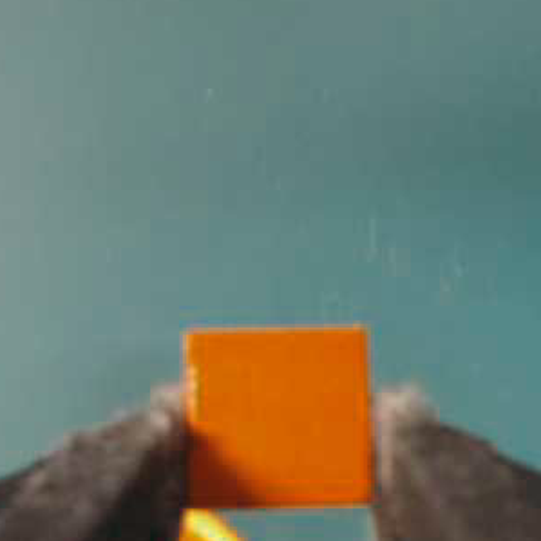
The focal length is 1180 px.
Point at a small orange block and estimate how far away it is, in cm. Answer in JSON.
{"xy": [277, 395], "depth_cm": 15.4}
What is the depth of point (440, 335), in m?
0.338
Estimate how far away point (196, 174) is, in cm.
34.2
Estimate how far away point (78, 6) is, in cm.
34.8
